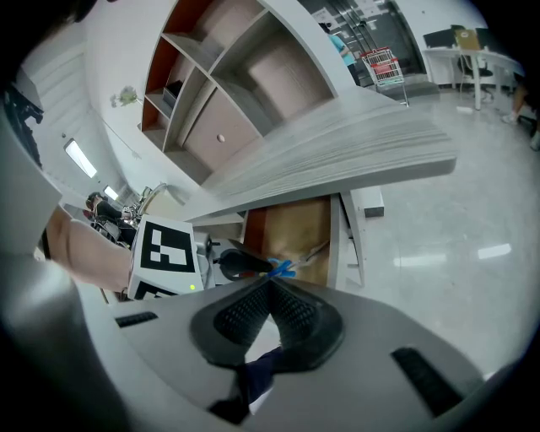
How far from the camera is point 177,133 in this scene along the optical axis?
51.4cm

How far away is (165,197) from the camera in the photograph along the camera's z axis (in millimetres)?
1049

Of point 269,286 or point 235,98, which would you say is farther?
point 235,98

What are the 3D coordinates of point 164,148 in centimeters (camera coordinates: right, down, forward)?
(-57.8, -36.1, 53.4)

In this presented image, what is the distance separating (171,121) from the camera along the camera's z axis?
14.42 inches

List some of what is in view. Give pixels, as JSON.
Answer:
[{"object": "scissors", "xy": [282, 269]}, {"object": "drawer", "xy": [299, 225]}]

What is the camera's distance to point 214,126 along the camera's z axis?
50.8 centimetres

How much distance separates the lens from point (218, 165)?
2.368 ft

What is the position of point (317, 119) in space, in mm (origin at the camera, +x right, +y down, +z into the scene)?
(89, -181, 200)

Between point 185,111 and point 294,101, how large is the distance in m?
0.444

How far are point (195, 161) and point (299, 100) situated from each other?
65.6cm

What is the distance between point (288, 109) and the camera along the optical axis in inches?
14.37

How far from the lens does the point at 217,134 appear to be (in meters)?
0.546

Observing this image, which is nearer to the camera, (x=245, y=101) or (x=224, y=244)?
(x=224, y=244)

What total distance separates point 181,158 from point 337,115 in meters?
0.801

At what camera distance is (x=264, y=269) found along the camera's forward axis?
18.7cm

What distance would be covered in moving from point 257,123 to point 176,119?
1.265 feet
